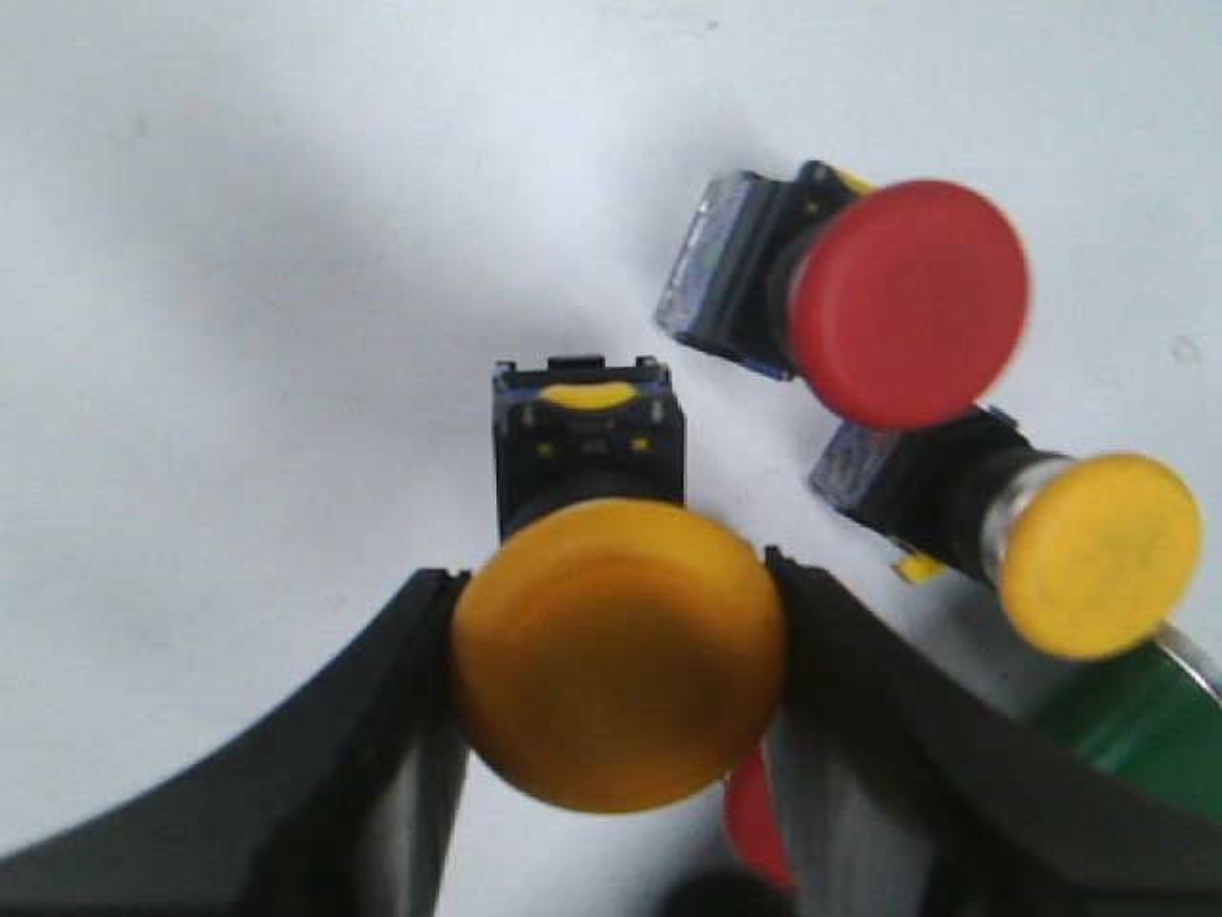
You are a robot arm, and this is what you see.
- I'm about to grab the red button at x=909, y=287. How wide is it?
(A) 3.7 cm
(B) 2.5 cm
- A
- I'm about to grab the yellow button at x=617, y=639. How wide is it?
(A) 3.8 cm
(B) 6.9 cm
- A
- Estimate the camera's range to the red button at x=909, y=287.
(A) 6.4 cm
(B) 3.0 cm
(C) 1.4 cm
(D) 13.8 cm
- D
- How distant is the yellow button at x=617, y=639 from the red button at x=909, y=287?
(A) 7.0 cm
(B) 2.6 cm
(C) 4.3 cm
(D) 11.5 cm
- A
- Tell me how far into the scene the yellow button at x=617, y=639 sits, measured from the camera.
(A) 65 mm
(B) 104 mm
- B
